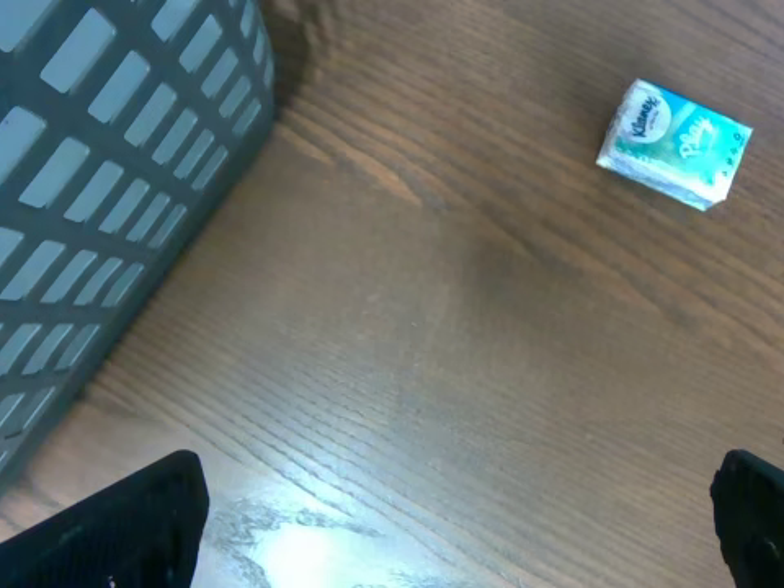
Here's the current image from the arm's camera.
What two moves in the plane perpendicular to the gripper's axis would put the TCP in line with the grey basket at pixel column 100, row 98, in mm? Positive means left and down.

+119, -54

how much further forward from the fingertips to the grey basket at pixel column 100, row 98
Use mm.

117

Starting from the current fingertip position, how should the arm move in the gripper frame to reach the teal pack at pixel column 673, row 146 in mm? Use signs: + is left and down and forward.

-127, -15, +243

